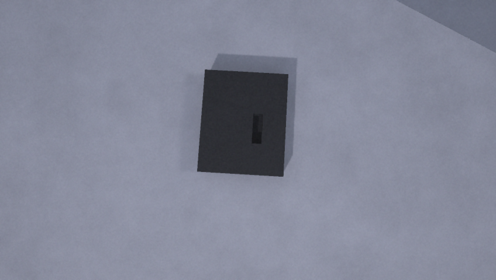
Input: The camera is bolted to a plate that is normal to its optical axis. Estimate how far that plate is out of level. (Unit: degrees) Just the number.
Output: 6
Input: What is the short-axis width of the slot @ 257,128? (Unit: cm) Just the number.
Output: 0.9
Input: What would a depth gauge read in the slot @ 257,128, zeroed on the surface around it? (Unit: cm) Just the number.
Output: 1.1
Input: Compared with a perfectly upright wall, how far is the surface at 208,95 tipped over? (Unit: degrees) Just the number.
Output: 90
